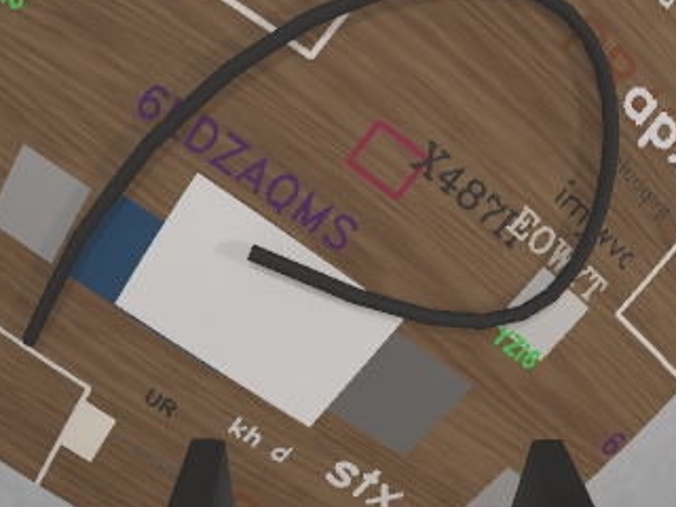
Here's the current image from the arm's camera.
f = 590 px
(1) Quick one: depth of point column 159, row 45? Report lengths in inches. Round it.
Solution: 7 in
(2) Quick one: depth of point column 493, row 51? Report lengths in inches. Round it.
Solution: 8 in
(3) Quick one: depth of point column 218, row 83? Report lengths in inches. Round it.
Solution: 7 in
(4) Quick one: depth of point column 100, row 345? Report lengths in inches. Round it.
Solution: 9 in
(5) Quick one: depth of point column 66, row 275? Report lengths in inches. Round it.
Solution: 8 in
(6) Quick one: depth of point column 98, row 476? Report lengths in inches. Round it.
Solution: 10 in
